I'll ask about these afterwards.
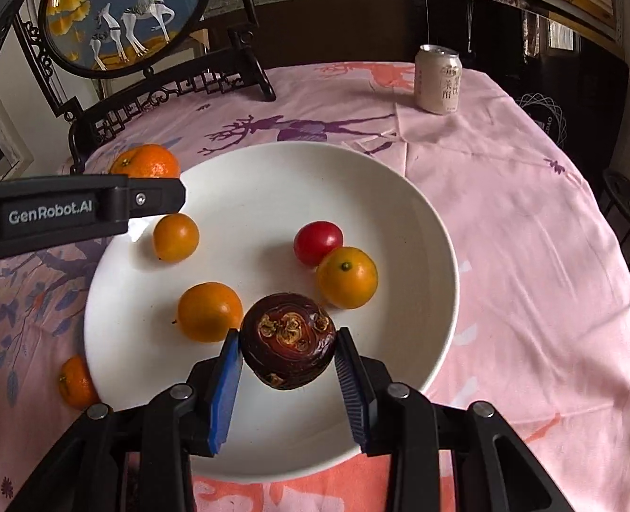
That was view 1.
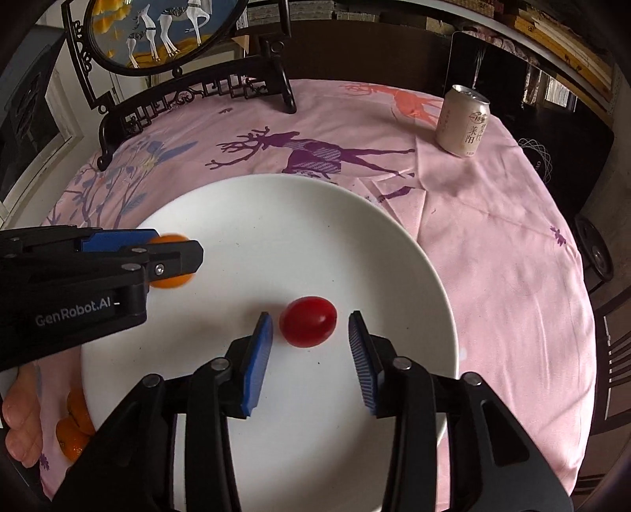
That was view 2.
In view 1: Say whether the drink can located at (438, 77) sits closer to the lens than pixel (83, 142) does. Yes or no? yes
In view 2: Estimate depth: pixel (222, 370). 7.3 cm
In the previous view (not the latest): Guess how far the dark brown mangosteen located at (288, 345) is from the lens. 10.6 cm
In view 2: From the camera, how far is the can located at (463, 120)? 21.7 cm
